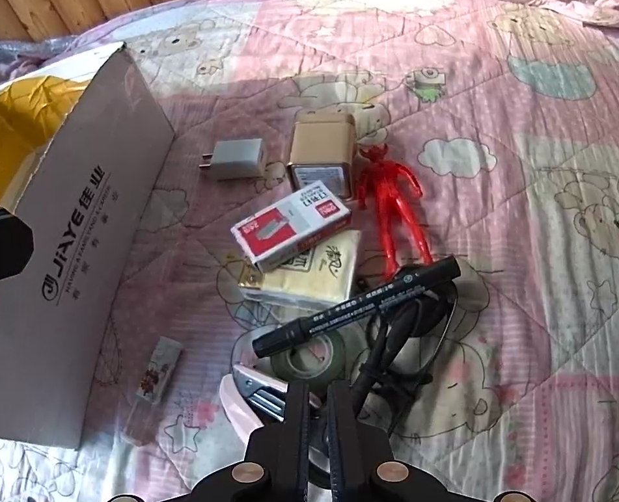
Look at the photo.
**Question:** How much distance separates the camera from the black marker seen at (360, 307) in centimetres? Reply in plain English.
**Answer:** 23.6 cm from the camera.

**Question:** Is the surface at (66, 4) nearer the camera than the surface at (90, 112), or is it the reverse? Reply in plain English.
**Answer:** It looks like the surface at (90, 112) is nearer.

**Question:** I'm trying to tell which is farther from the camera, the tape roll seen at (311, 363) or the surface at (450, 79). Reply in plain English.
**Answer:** The surface at (450, 79), it's more distant.

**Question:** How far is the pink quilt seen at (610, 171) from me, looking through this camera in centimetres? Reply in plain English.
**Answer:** Estimated at 28.4 cm.

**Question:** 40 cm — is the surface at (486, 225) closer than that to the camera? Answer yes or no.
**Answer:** yes

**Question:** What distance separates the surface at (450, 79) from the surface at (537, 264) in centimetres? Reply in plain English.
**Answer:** I'd say 21.1 cm.

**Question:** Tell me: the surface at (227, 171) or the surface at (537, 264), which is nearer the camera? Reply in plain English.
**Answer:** The nearer one is the surface at (537, 264).

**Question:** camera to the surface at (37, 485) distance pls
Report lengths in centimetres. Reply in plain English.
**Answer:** It's roughly 22.8 cm from the lens.

